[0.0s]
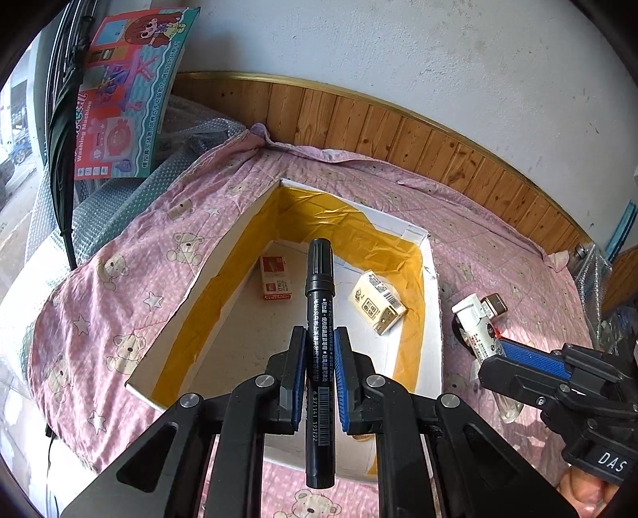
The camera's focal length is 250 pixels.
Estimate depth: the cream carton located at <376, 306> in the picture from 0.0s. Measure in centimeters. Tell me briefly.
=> Close to 31cm.
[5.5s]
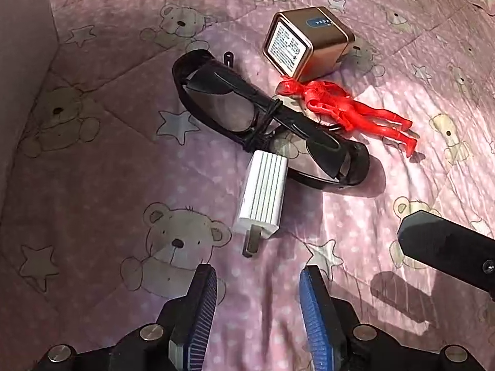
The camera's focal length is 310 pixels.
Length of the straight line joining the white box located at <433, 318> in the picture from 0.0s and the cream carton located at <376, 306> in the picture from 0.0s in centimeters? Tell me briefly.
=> About 10cm.
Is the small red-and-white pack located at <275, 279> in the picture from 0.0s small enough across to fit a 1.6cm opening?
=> Nope
